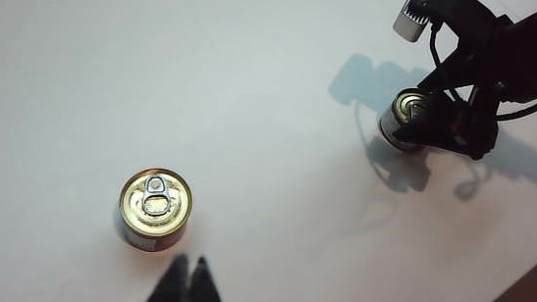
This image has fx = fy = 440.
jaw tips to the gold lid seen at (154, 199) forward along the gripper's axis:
7.1 inches
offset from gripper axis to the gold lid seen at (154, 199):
Left by 2.0 inches, down by 5.6 inches
